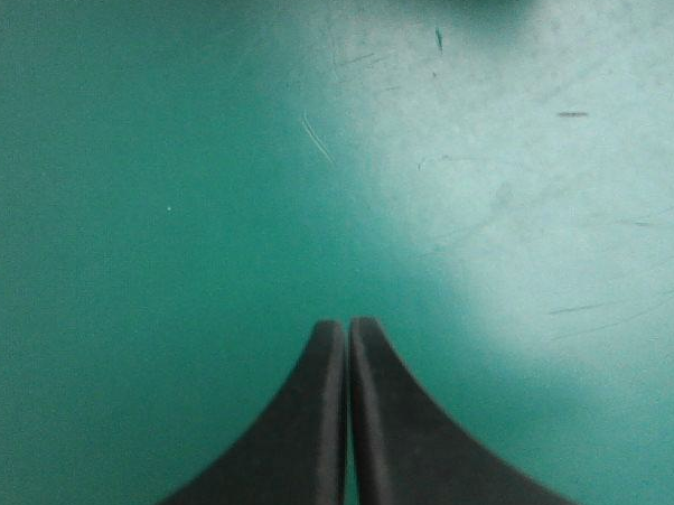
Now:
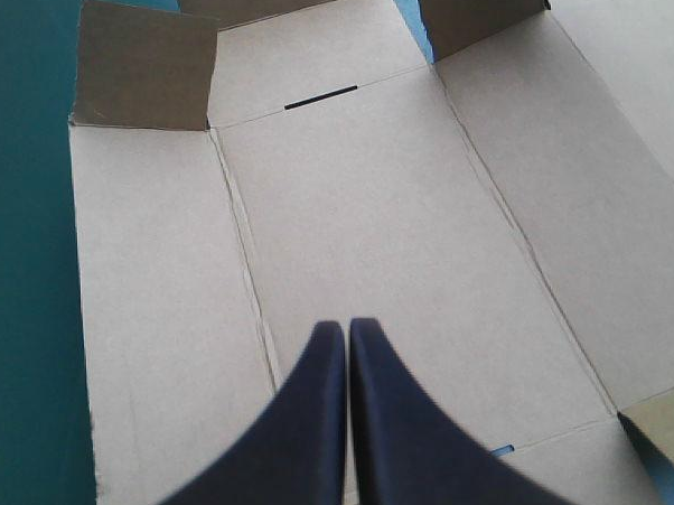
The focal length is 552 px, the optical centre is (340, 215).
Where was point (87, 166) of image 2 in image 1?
out of view
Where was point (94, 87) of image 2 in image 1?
out of view
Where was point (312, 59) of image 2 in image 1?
out of view
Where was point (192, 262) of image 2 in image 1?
out of view
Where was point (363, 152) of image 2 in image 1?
out of view
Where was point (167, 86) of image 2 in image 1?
out of view
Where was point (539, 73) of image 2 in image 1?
out of view
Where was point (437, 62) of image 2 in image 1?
out of view
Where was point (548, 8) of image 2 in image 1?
out of view
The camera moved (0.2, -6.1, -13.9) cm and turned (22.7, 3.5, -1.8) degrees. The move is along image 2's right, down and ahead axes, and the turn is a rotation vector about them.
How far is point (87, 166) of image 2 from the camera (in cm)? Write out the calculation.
In image 1: out of view, so can't triangulate
Estimated depth ≈ 38.4 cm
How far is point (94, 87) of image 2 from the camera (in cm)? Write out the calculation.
In image 1: out of view, so can't triangulate
Estimated depth ≈ 38.8 cm
